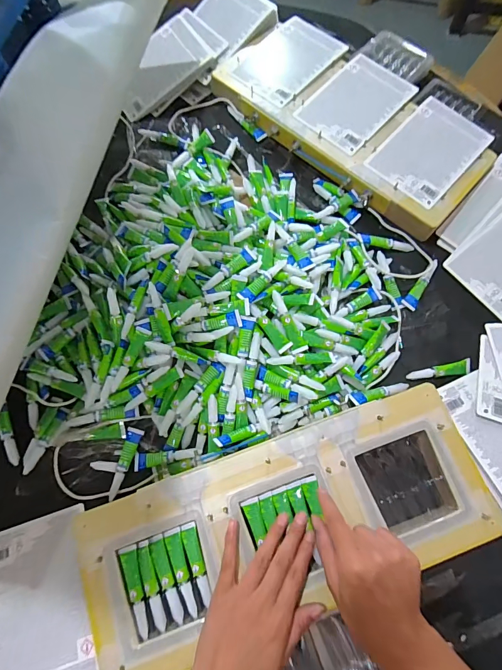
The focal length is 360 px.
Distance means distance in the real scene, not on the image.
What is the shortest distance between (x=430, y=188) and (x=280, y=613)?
21.03 inches

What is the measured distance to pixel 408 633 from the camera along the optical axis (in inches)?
11.72

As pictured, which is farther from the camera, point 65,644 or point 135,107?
point 135,107

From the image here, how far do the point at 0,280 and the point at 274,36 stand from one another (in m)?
0.576

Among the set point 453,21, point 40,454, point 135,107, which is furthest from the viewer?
point 453,21

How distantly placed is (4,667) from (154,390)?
0.991ft

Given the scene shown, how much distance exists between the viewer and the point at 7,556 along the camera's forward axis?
1.294 feet

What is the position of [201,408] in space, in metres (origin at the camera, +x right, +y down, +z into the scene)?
(-0.058, 0.087, 0.421)

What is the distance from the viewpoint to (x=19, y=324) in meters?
0.335

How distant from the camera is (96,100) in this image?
1.289ft

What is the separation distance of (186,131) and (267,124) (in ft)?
0.445

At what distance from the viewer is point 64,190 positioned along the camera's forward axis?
0.367 m

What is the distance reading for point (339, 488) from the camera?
0.385 metres

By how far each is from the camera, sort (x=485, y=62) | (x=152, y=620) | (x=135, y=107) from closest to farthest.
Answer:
(x=152, y=620) → (x=135, y=107) → (x=485, y=62)

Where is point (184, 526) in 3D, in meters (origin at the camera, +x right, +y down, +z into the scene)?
(-0.071, 0.203, 0.381)

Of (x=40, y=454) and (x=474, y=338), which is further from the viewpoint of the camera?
(x=474, y=338)

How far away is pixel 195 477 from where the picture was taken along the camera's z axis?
1.270 feet

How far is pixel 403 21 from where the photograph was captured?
5.879 ft

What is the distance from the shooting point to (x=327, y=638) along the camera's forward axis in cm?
36.4

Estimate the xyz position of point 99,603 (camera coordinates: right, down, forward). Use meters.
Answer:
(-0.151, 0.266, 0.356)

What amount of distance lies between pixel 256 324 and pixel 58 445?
27.1cm

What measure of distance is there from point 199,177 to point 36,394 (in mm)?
367

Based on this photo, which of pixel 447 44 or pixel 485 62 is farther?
pixel 447 44
